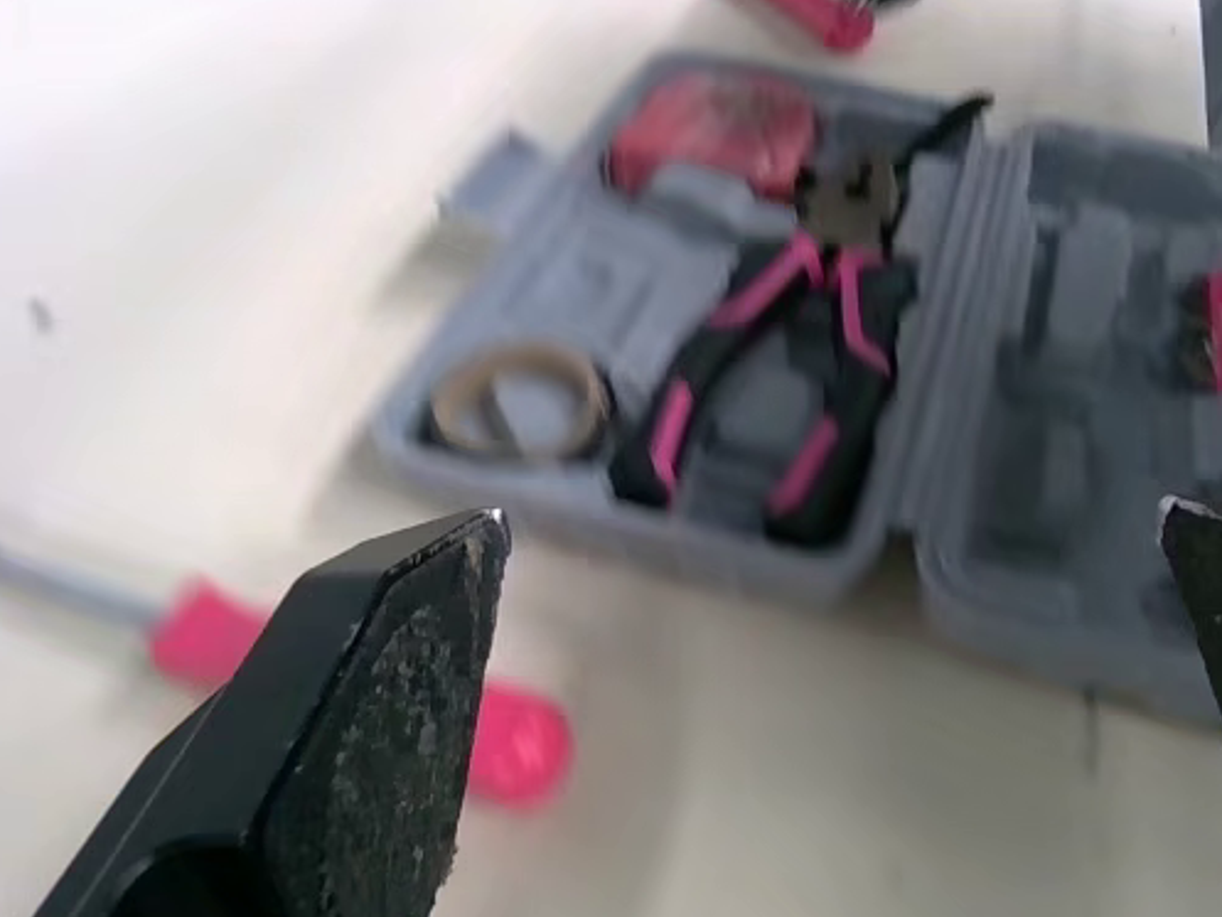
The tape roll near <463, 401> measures 4.2 centimeters across.
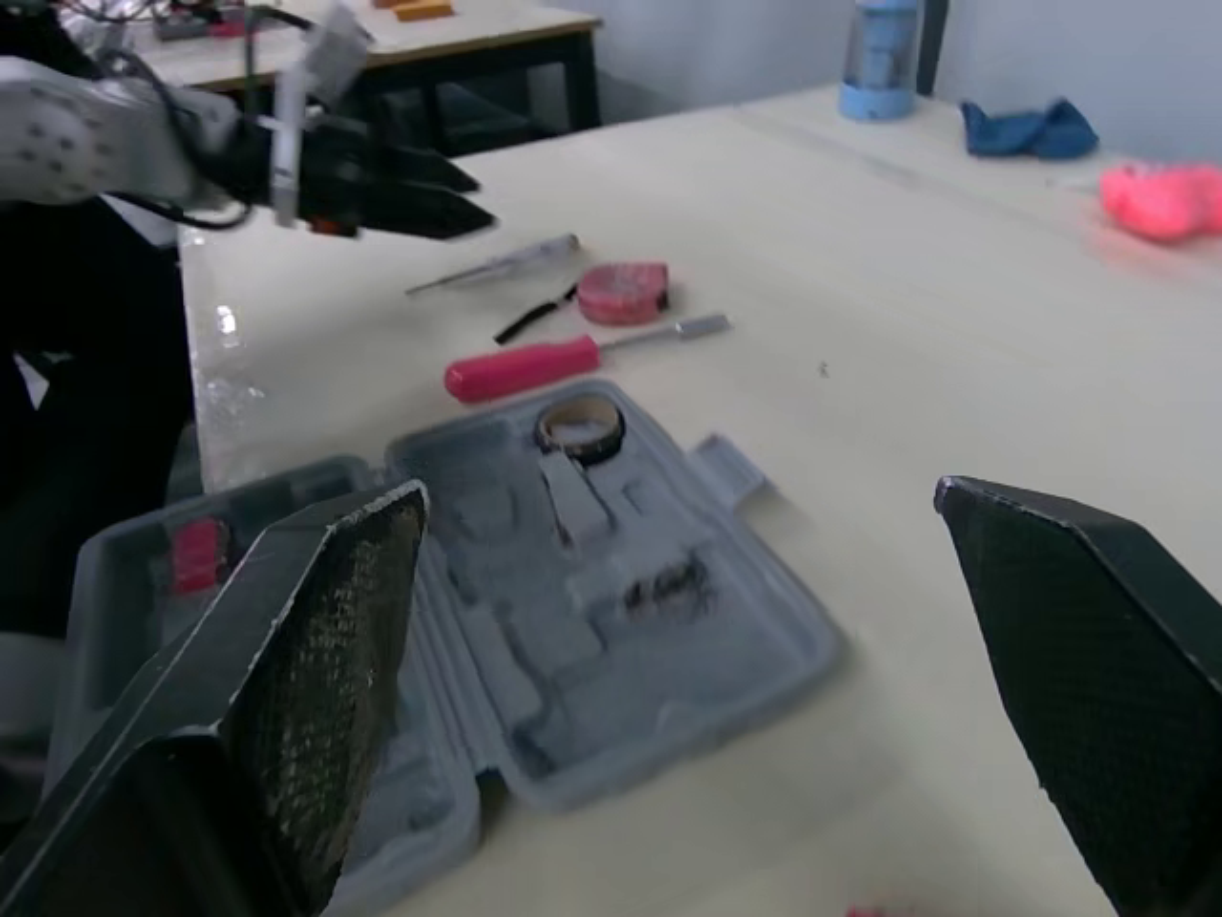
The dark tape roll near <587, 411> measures 4.3 centimeters across.
